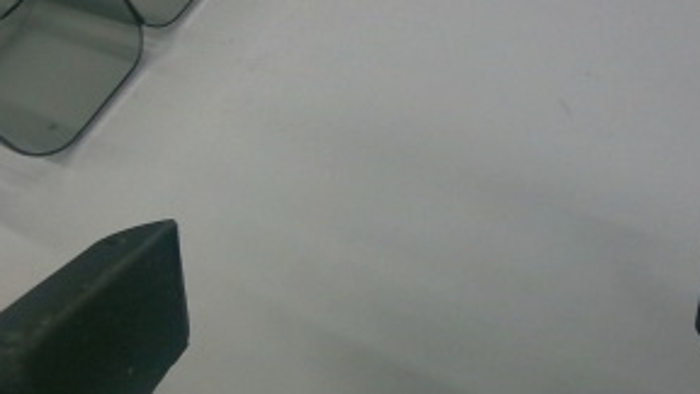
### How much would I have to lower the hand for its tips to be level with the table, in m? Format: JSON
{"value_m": 0.030}

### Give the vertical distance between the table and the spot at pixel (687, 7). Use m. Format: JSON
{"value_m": 0.000}

